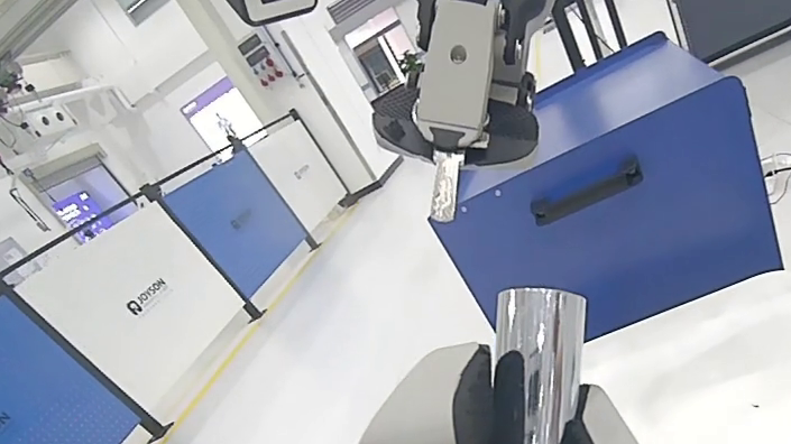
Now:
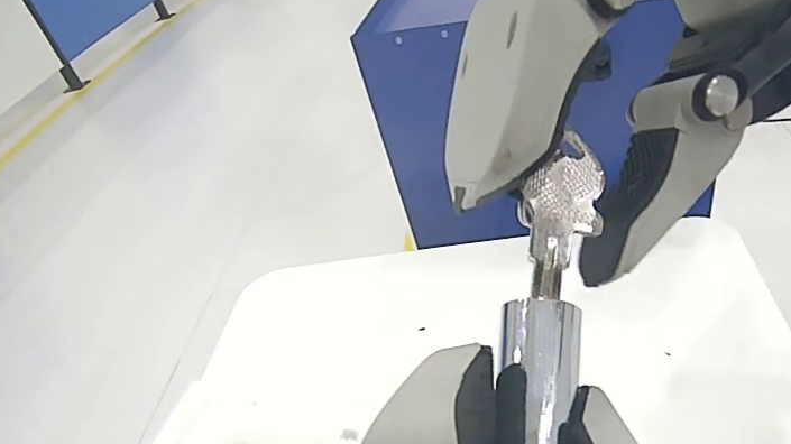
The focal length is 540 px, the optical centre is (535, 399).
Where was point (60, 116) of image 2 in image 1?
[247, 341]
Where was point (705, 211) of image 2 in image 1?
[777, 264]
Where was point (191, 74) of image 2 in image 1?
[339, 284]
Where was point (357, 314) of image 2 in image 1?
hidden
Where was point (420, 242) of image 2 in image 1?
hidden
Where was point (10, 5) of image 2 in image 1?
[200, 266]
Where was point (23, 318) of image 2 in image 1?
out of view
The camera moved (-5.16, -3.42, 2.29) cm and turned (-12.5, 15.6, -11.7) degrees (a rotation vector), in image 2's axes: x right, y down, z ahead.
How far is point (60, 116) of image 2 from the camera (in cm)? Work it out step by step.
Match in image 1: (247, 341)
Lens distortion: too large to triangulate
Estimated depth: about 307.7 cm
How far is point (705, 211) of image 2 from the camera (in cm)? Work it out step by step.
Match in image 1: (777, 264)
Lens distortion: small
Corrected for the turn = (777, 264) rotated by (12.5, -15.6, 11.7) degrees = (660, 186)
Parallax in x = 660 - 705 = -45 px
Pixels from centre = 660 - 535 = 125 px
Depth = (focal length * move right - pixels from centre * move ahead) / parallax = (540 * (-5.16) - 125 * 2.29) / (-45) = (-2786.4 - 286.25) / (-45) = -3072.65 / (-45) = 68.3 cm
